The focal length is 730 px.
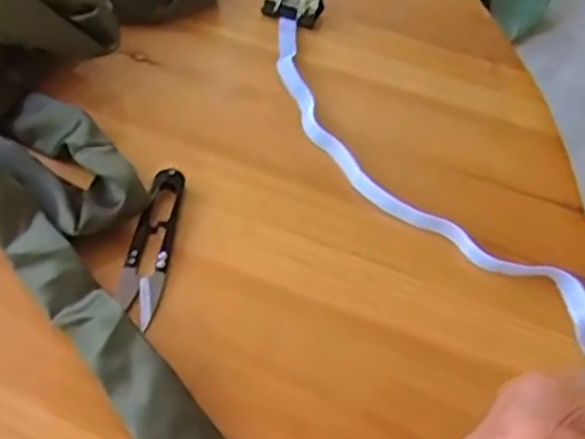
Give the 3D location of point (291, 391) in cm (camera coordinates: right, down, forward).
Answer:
(-0.1, 8.1, 34.9)

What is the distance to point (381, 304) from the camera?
387mm

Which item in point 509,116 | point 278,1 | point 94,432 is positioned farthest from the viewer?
point 278,1

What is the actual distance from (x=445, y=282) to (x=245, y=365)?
0.119 meters

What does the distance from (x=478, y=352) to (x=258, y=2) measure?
1.033 feet

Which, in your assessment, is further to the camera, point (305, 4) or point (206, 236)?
point (305, 4)

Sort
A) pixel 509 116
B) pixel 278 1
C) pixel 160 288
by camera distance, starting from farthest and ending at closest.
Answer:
pixel 278 1
pixel 509 116
pixel 160 288

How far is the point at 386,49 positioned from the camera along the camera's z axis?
525 mm

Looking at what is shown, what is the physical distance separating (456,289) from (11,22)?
308 millimetres

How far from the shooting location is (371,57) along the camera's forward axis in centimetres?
51.6

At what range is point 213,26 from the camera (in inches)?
21.20

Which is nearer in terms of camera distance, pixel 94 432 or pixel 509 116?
pixel 94 432

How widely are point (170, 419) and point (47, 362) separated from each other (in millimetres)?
71

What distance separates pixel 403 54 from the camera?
1.722 feet

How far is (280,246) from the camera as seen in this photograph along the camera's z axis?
0.405 m

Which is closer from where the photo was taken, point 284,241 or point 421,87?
point 284,241

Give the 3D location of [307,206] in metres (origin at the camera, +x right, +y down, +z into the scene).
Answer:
(0.009, -0.008, 0.427)

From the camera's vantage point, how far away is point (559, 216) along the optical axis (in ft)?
1.422

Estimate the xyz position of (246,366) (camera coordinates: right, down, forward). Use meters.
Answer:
(-0.022, 0.071, 0.355)

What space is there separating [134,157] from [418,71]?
0.675 ft

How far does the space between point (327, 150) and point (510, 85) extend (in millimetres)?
149

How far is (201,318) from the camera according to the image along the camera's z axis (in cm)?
37.0

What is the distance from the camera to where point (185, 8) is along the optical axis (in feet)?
1.782
